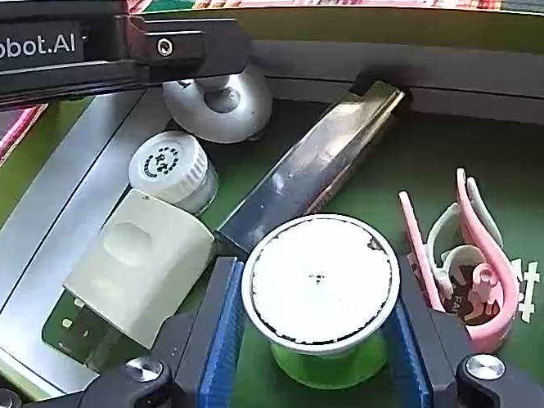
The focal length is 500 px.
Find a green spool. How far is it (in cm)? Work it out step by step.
Pixel: (323, 294)
Edges: (241, 287), (392, 312)
Size in pixels = √((392 − 241)² + (312 − 287)²) = 153 px
Physical size ≈ 3.3 cm
Distance = focal length × physical size / size in pixels = 500 × 3.3 / 153 = 10.8 cm
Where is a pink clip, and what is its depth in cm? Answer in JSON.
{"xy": [474, 266], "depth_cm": 11.6}
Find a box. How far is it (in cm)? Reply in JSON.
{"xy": [474, 23], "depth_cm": 15.0}
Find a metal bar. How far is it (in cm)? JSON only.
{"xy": [311, 166], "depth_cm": 15.6}
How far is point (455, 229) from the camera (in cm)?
12.6
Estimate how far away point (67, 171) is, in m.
0.187
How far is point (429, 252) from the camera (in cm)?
12.0
